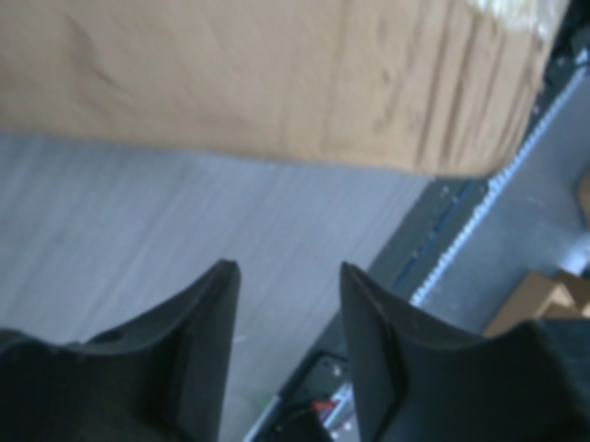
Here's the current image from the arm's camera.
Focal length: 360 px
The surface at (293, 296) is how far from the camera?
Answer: About 361 mm from the camera.
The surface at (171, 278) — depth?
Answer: About 285 mm.
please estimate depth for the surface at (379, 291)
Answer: 107 mm from the camera.
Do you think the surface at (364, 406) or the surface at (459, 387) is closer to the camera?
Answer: Going with the surface at (459, 387).
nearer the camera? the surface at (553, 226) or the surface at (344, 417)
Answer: That's the surface at (344, 417).
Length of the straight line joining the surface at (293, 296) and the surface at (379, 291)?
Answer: They're about 261 mm apart.
